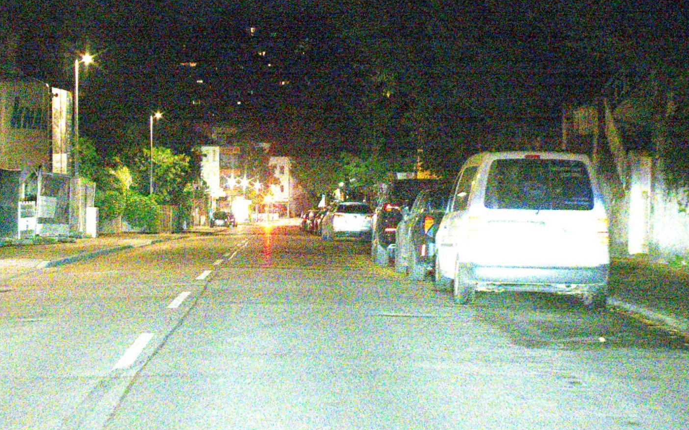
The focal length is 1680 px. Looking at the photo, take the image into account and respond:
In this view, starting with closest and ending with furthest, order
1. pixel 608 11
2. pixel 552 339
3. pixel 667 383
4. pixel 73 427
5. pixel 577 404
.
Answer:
pixel 73 427 < pixel 577 404 < pixel 667 383 < pixel 552 339 < pixel 608 11

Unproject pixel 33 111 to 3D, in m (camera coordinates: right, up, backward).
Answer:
(-9.07, 3.00, -48.58)

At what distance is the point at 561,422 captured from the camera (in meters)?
10.0

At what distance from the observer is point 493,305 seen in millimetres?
19079

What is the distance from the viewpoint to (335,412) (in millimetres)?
10263

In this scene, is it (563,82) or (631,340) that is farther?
(563,82)

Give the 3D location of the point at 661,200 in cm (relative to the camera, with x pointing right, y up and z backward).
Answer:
(555, 25, -2954)

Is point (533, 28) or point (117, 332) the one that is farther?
point (533, 28)

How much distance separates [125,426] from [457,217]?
12.3 meters

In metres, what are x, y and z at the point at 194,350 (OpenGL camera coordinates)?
(-1.23, -1.10, -13.67)

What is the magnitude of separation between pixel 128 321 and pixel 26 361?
321cm

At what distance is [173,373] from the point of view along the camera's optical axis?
40.1 ft

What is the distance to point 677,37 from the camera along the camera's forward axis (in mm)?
25680

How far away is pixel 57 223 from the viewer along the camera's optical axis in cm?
4673

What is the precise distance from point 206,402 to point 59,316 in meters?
6.55

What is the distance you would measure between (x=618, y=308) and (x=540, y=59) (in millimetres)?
16708

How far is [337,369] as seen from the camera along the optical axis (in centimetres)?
1261

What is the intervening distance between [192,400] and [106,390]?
2.65ft

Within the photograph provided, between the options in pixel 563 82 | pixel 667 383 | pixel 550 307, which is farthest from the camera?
pixel 563 82

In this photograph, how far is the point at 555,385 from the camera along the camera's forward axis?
11766mm

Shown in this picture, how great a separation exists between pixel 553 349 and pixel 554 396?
9.73 feet

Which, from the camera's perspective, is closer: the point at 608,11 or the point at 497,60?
the point at 608,11

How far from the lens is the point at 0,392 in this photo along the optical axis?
11.2 m
